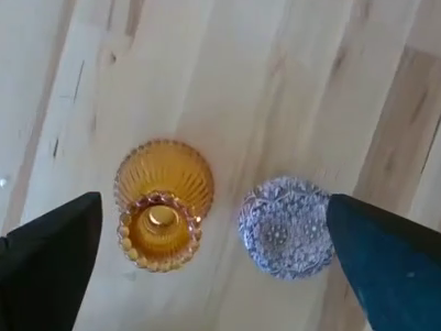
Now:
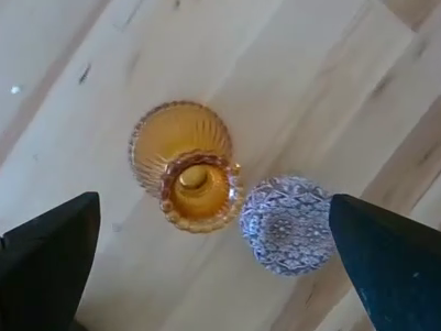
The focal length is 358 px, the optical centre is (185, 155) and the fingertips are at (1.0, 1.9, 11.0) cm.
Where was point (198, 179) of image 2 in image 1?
[168, 216]
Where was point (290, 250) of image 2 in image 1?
[294, 252]
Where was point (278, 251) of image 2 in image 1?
[282, 257]
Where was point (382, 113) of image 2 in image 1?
[350, 87]
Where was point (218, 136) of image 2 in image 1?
[186, 167]
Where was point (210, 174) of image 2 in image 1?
[173, 211]
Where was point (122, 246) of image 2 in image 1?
[143, 294]
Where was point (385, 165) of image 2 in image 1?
[375, 135]
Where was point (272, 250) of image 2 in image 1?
[275, 258]
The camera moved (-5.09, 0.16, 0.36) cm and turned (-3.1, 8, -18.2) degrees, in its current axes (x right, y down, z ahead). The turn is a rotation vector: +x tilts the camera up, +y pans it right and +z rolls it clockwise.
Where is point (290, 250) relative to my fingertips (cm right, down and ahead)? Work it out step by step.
In image 1: (294, 252)
Lens distortion: small
With the camera's turn undone = (294, 252) rotated by (3.1, -8, 18.2) degrees = (210, 250)
Disparity in x = 210 - 290 = -80 px
Pixels from centre = 210 - 185 = 25 px
Depth = (focal length * move right - pixels from centre * move ahead) / disparity = (358 * (-5.09) - 25 * 0.36) / (-80) = (-1822.22 - 9) / (-80) = -1831.22 / (-80) = 22.9 cm
Right of the camera = (x - centre x) * depth / focal length = (290 - 185) * 22.9 / 358 = 6.7 cm
Down from the camera = (y - centre y) * depth / focal length = (250 - 155) * 22.9 / 358 = 6.1 cm
Offset = (right, down, depth) - fingertips = (6.7, 6.1, 22.9) - (1.0, 1.9, 11.0) = (5.7, 4.2, 11.9) cm
Between the fingers? no
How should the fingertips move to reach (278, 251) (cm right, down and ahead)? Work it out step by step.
In image 1: (282, 257)
Lens distortion: small
With the camera's turn undone = (282, 257) rotated by (3.1, -8, 18.2) degrees = (198, 251)
Disparity in x = 198 - 278 = -80 px
Pixels from centre = 198 - 185 = 13 px
Depth = (focal length * move right - pixels from centre * move ahead) / disparity = (358 * (-5.09) - 13 * 0.36) / (-80) = (-1822.22 - 4.68) / (-80) = -1826.9 / (-80) = 22.8 cm
Right of the camera = (x - centre x) * depth / focal length = (278 - 185) * 22.8 / 358 = 5.9 cm
Down from the camera = (y - centre y) * depth / focal length = (251 - 155) * 22.8 / 358 = 6.1 cm
Offset = (right, down, depth) - fingertips = (5.9, 6.1, 22.8) - (1.0, 1.9, 11.0) = (4.9, 4.2, 11.8) cm
Between the fingers? no
